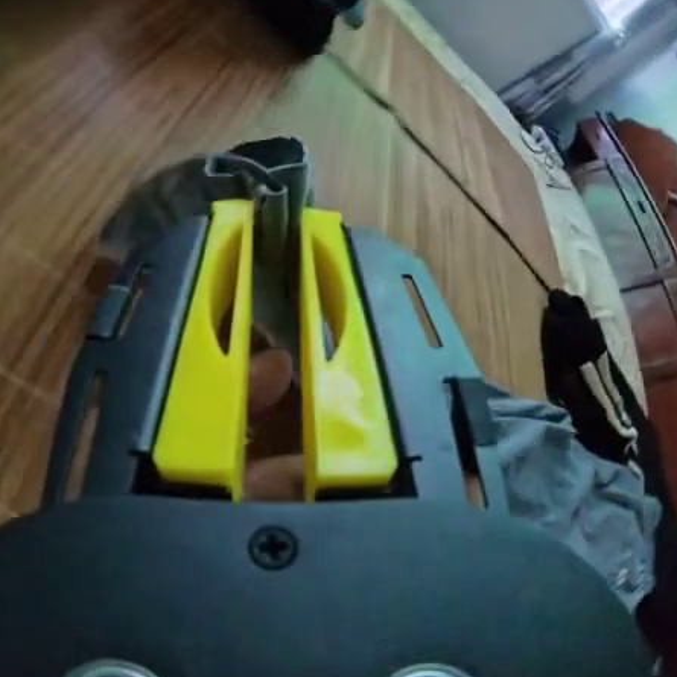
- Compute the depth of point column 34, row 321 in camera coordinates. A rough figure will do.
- 21 cm
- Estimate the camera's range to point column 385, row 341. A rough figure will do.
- 9 cm
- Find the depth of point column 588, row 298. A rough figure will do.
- 121 cm
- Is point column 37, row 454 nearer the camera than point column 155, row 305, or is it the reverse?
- point column 155, row 305
